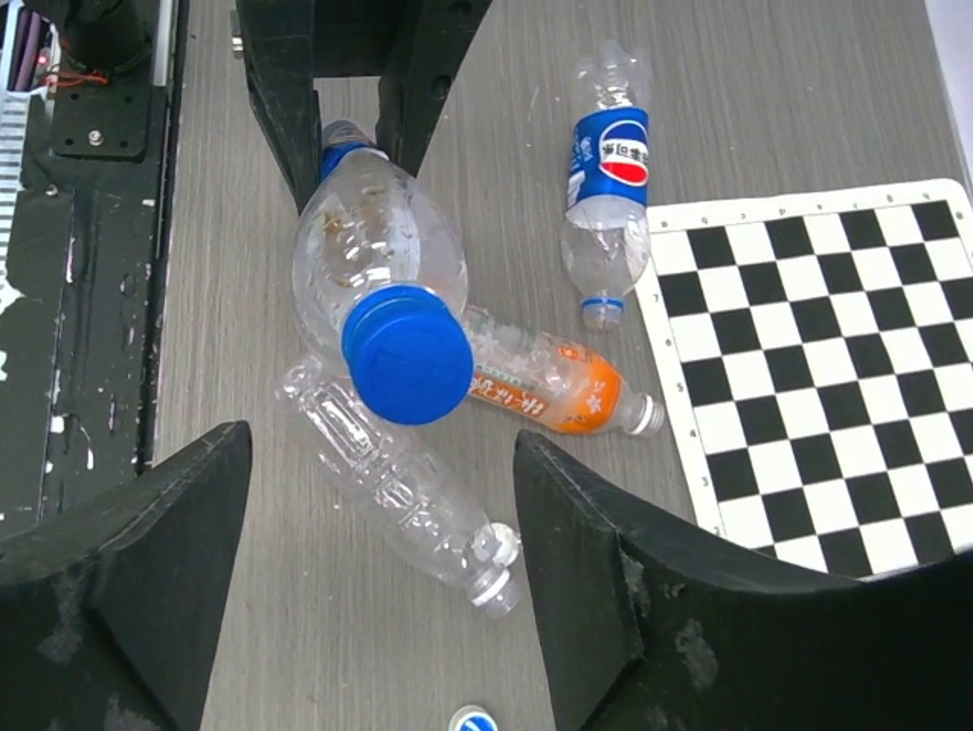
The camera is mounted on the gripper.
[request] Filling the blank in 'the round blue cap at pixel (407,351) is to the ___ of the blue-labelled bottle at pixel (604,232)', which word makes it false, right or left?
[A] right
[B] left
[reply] [A] right
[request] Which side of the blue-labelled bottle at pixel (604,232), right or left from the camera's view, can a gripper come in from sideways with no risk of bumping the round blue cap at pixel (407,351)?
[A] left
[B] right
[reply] [B] right
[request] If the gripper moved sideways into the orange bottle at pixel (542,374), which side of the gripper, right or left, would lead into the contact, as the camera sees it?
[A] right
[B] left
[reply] [A] right
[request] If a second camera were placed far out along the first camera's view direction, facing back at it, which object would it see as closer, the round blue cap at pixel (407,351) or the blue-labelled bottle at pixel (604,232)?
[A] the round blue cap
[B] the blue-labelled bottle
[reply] [B] the blue-labelled bottle
